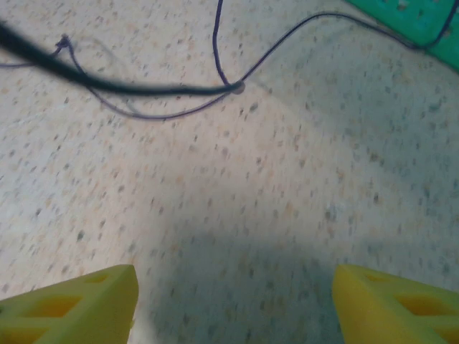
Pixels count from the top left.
In the image from the wrist camera, what shift lines the gripper up on the teal basket at 417,19 (inches)? Round it.

Right by 3 in, up by 3 in.

In the end effector's frame, what displacement reaches the knot at 64,42 (inches)? Round it.

Left by 4 in, up by 3 in, forward by 5 in.

Project the fingertip-to-teal basket at 417,19 vector onto the approach axis: how long is it (inches)? Round it.

3 in.

